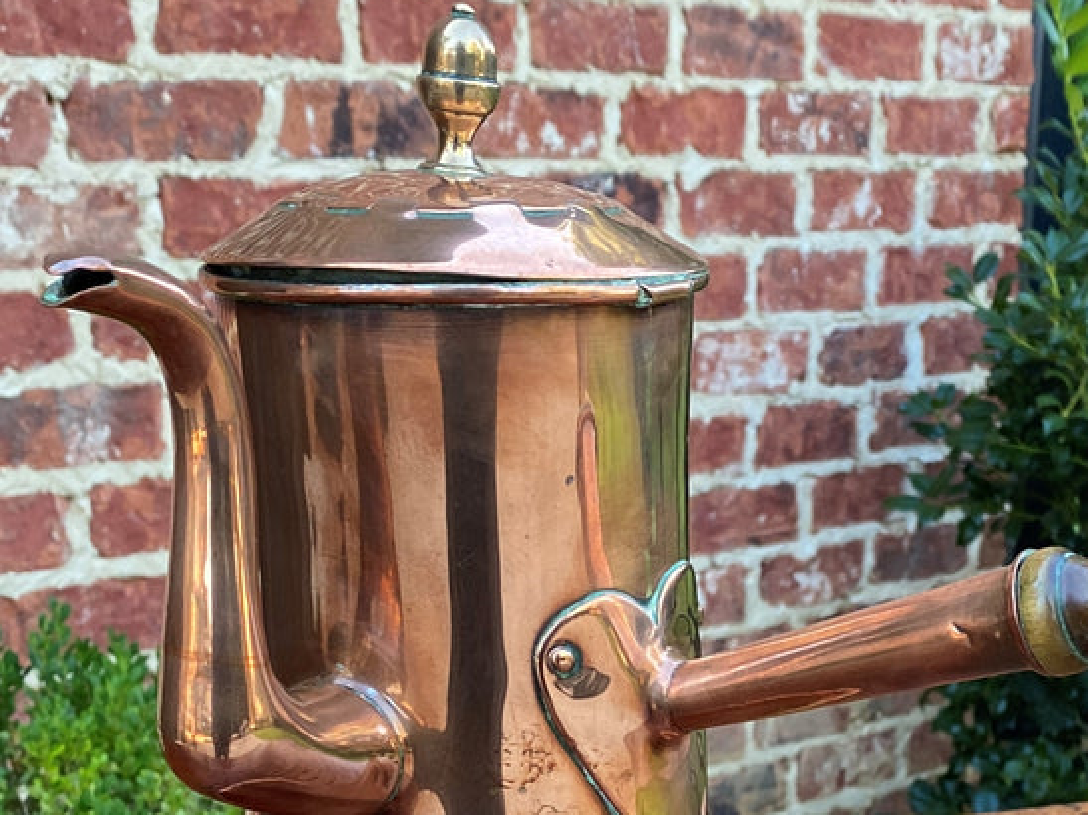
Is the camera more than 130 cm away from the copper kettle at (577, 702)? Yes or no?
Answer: no
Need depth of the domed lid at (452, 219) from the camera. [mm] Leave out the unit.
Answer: 534
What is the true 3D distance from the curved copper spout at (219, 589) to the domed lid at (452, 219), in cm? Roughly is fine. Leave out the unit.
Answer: 9
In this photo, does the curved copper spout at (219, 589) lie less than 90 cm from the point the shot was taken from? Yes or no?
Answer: yes
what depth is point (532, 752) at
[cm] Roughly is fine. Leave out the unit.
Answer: 56
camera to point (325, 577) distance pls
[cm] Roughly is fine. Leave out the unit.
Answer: 56
